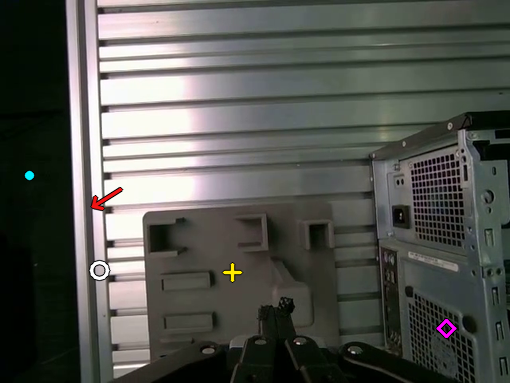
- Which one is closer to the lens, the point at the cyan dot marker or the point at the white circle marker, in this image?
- The point at the white circle marker is in front.
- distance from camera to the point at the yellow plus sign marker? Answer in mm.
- Around 361 millimeters.
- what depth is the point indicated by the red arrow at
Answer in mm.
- Around 366 millimeters.
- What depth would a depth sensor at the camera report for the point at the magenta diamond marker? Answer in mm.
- Its depth is about 245 millimeters.
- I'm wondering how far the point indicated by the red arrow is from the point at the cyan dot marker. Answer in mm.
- I'd say 1026 millimeters.
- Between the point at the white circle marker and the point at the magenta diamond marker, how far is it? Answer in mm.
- I'd say 353 millimeters.
